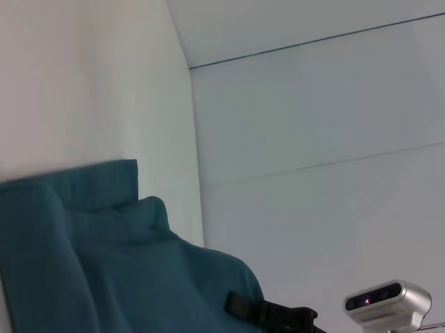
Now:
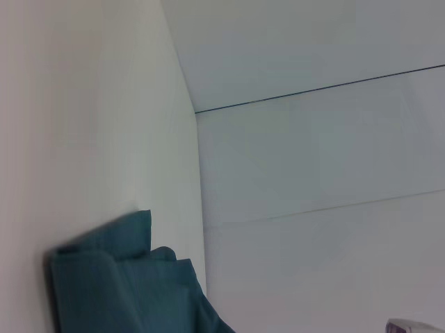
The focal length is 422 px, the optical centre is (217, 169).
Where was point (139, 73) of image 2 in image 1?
[126, 22]
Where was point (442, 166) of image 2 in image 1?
[443, 117]
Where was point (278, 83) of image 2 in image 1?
[275, 35]
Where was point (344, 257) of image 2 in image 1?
[342, 211]
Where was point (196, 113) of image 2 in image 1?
[190, 69]
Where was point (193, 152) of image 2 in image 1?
[188, 109]
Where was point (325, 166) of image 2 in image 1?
[324, 121]
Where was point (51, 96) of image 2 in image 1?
[26, 39]
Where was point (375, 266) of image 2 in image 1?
[372, 219]
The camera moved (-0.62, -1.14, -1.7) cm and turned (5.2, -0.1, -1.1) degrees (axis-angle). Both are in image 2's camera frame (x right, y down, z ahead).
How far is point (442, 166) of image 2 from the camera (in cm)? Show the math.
Same point in image 1: (443, 117)
Lens distortion: small
Without the rotation = (443, 117) rotated by (-5.2, 0.1, 1.1) degrees = (443, 160)
Parallax in y = 160 - 166 = -6 px, too small to triangulate
Depth by eye ~ 98.7 cm
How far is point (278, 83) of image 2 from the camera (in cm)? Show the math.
Same point in image 1: (275, 35)
Lens distortion: small
Without the rotation = (275, 35) rotated by (-5.2, 0.1, 1.1) degrees = (276, 77)
Parallax in y = 77 - 83 = -6 px, too small to triangulate
Depth by eye ~ 114.8 cm
